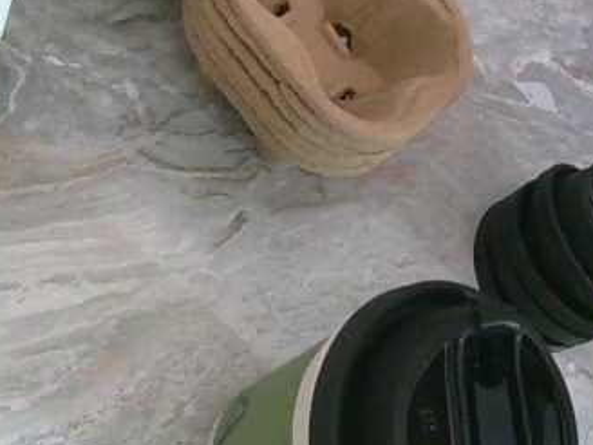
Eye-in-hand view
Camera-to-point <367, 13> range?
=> 32.0 centimeters
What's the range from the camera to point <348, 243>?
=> 33.5 centimeters
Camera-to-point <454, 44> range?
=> 30.7 centimeters
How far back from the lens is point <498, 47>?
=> 43.8 centimeters
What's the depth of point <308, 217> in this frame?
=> 33.0 centimeters
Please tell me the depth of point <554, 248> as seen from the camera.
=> 32.8 centimeters
